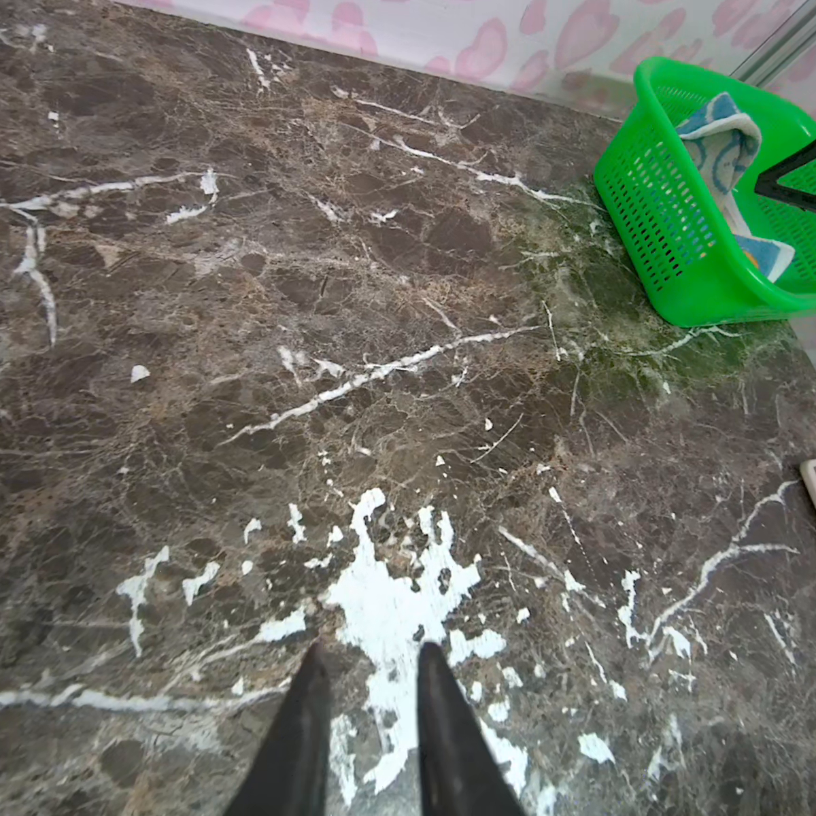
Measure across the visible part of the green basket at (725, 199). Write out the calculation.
Actual size ~ 24.8 cm
Edge pixels: (637, 69), (803, 314)
Size in pixels = sqrt((803 - 637)**2 + (314 - 69)**2) = 296 px
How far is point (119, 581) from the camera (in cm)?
21.6
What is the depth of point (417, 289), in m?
0.353
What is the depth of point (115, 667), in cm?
20.4
